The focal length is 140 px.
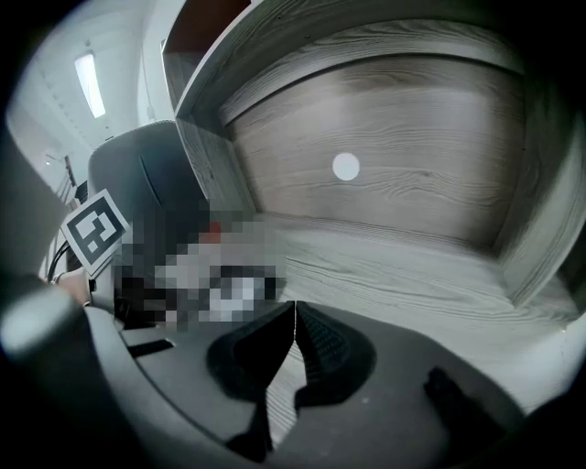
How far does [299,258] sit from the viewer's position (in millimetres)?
225

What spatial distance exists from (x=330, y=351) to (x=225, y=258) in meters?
0.26

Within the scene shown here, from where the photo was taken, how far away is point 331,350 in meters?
0.06

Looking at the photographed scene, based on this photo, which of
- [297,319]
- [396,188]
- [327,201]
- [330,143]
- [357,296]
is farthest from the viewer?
[327,201]

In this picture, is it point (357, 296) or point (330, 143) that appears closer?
point (357, 296)

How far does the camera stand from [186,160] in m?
0.35

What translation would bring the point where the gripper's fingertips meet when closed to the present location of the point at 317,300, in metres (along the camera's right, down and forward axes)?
(0.033, 0.028, 0.052)

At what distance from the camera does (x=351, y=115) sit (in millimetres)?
166

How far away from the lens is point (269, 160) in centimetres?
30.6

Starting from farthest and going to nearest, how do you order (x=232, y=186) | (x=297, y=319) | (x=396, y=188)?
1. (x=232, y=186)
2. (x=396, y=188)
3. (x=297, y=319)

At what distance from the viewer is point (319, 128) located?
206mm

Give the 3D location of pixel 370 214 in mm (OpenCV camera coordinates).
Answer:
(143, -38, 246)

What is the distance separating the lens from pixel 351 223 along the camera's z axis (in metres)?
0.28

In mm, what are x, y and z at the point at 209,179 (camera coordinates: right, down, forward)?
(-225, -143, 313)

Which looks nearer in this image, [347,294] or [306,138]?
[347,294]

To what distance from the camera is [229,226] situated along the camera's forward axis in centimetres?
38.6

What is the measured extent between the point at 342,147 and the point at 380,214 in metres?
0.14

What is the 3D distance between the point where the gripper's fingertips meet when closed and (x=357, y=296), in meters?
0.09

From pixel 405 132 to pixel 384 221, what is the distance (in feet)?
0.51

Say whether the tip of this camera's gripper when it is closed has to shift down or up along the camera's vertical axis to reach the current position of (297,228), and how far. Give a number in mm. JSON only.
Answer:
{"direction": "up", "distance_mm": 66}

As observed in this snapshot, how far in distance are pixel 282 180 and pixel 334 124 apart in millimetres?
173

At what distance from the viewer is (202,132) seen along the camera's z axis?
0.869ft

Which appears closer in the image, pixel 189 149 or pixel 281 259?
pixel 281 259

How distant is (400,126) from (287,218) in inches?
11.68

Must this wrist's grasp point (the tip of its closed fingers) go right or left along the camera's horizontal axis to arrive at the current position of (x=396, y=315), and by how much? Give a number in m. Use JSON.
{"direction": "right", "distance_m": 0.115}

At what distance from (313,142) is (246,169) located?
0.23m

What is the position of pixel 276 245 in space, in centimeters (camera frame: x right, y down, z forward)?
(-3.6, 2.2, 26.8)
